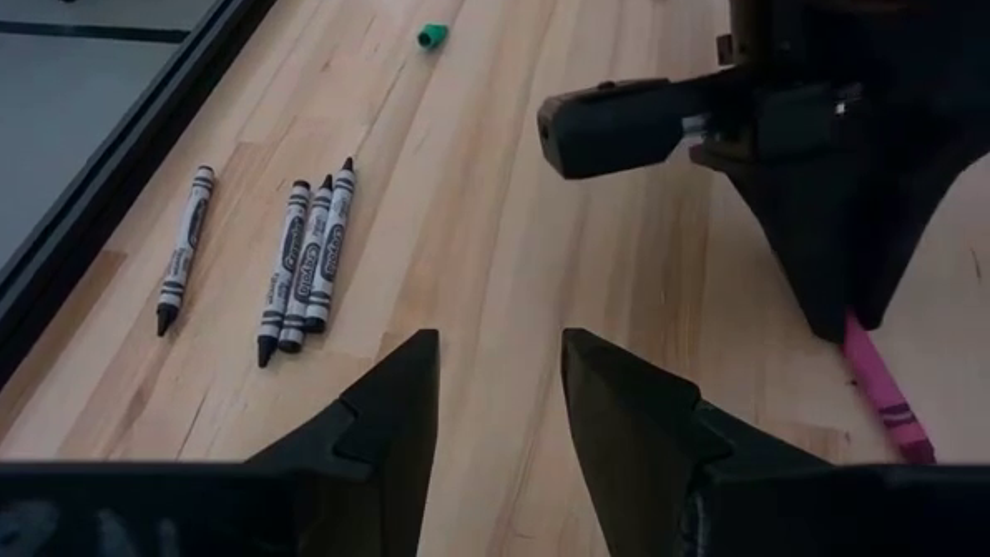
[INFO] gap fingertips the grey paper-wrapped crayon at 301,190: 17.3 cm
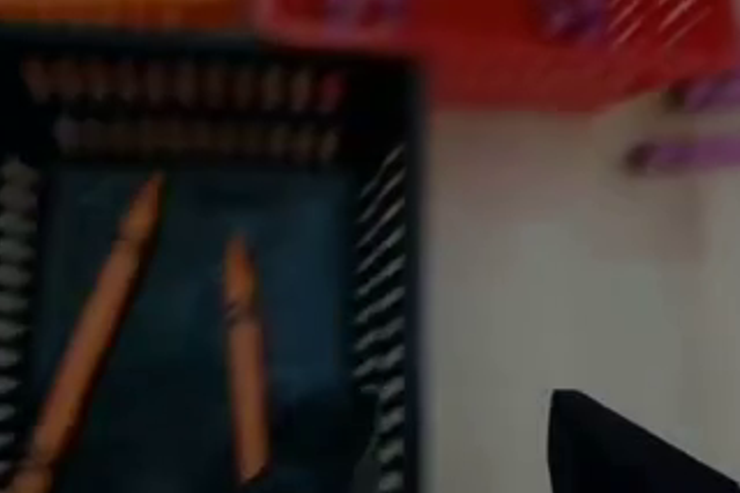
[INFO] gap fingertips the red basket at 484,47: 9.4 cm
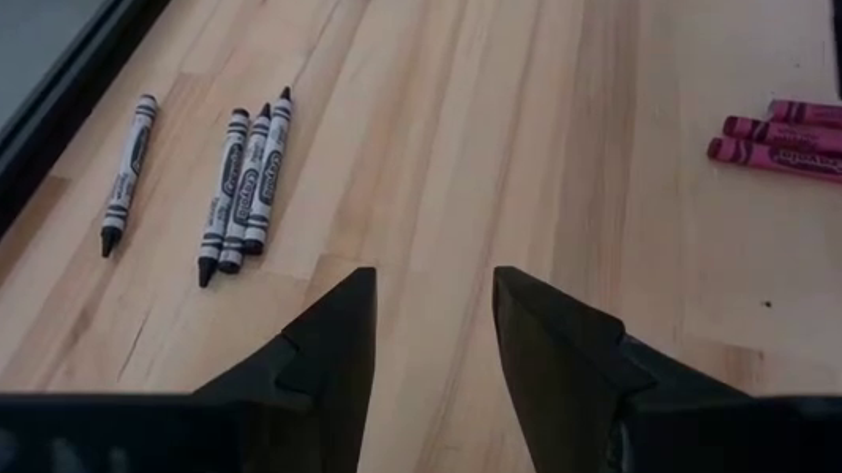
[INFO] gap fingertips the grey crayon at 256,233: 12.5 cm
